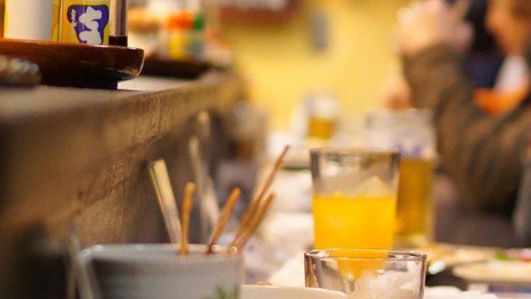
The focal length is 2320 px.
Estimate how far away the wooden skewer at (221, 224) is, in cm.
139.3
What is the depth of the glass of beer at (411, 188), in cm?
236.5
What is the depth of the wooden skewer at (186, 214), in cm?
129.6
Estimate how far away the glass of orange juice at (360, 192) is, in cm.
183.5
